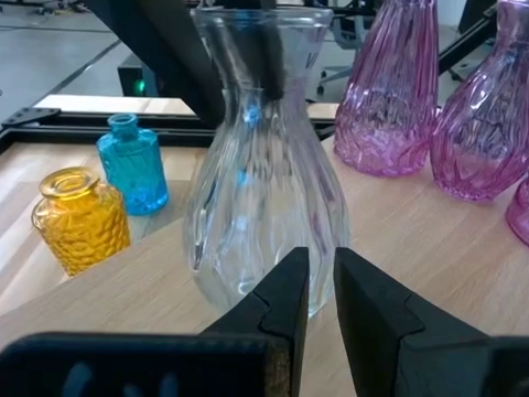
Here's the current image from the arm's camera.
How far should I advance the hand so its fingertips are level with the yellow vase at 81,224?
[a] 9 cm
[b] 18 cm
Answer:
[b]
How far away along the pointing direction is the pink vase at 386,110 from the gripper fingertips?
[a] 13 cm
[b] 7 cm
Answer:
[a]
In the left-right direction, how far is the pink vase at 386,110 from the fingers?
[a] right: 5 cm
[b] left: 5 cm
Answer:
[a]
